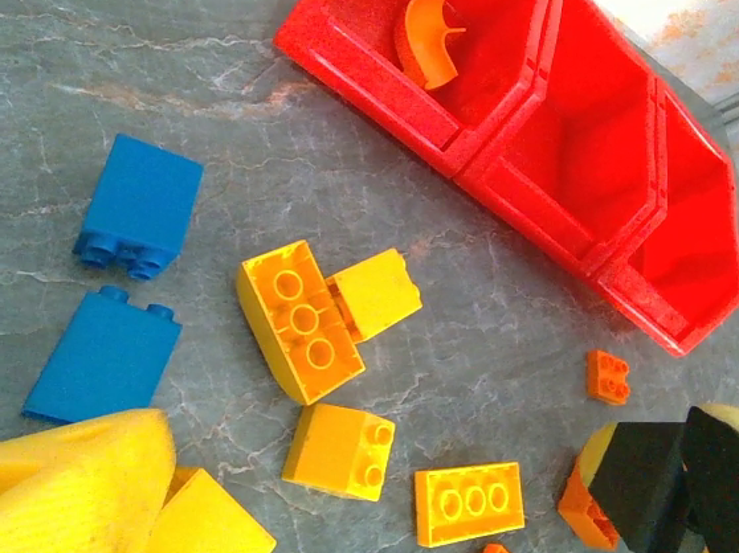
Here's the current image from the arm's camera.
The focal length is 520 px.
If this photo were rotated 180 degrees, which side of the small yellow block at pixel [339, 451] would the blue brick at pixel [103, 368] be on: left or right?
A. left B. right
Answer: B.
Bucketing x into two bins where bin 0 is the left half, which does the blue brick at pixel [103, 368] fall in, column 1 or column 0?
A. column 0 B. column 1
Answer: A.
